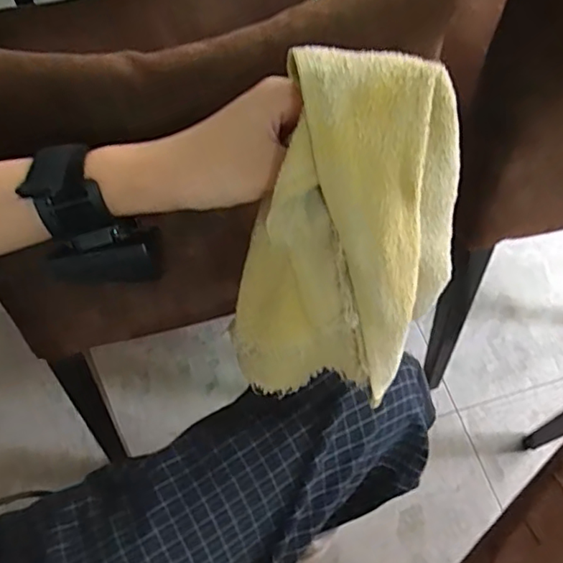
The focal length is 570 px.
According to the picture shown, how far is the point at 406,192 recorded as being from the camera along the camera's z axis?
277 millimetres

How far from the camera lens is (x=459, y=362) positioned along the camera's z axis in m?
1.037

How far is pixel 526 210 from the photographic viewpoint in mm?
670

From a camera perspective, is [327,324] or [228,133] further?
[327,324]

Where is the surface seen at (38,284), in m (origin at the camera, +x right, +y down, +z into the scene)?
(-0.227, 0.003, 0.534)

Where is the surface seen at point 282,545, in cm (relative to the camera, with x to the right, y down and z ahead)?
(0.1, 18.9, 41.1)

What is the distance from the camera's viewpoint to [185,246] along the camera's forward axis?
21.69 inches

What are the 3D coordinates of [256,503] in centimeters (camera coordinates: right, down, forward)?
(-1.8, 16.0, 41.3)

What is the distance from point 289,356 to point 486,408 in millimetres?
713

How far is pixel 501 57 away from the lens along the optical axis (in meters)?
0.540

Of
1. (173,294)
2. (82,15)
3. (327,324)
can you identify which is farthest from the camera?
(82,15)

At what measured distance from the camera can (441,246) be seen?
35.0cm

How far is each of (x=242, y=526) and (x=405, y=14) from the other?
0.393 meters

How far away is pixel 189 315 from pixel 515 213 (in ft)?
1.312

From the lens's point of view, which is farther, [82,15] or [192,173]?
[82,15]

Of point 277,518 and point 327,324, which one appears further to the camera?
point 277,518

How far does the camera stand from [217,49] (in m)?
0.387

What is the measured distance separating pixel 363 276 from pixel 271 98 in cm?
10.8

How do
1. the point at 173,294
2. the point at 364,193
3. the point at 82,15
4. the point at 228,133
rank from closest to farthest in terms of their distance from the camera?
the point at 364,193, the point at 228,133, the point at 173,294, the point at 82,15

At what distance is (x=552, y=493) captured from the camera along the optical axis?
1.565ft

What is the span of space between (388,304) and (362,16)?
21.8cm

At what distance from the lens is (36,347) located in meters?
0.608

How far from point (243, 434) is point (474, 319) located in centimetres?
76.8
